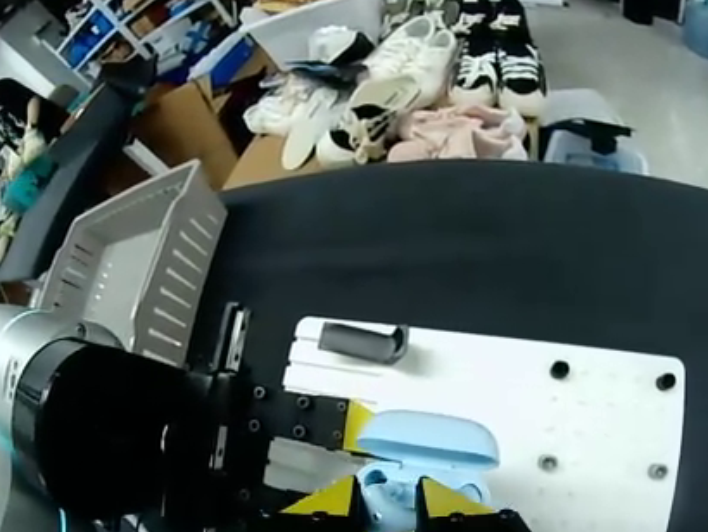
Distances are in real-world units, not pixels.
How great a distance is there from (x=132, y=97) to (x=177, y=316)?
4.031 feet

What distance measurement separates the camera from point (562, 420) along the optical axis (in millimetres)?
187

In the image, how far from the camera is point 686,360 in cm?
17.3

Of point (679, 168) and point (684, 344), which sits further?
point (679, 168)

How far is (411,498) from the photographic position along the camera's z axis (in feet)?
0.305

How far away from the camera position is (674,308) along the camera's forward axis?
19.4cm

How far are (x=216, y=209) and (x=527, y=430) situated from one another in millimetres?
374

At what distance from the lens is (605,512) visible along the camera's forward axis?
0.478 feet

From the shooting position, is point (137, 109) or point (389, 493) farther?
point (137, 109)

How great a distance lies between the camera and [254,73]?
1649 mm

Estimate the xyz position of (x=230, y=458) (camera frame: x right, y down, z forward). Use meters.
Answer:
(-0.057, 0.082, 0.139)

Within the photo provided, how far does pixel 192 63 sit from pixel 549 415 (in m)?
3.482

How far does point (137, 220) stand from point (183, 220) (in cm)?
18.1

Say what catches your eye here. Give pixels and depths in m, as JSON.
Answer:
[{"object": "case", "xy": [425, 436], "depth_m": 0.102}]

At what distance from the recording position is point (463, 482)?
3.82 inches

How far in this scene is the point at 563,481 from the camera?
16.7 cm

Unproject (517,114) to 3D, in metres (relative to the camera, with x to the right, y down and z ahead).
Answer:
(0.267, -0.274, 0.547)

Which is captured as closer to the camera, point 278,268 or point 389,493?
point 389,493
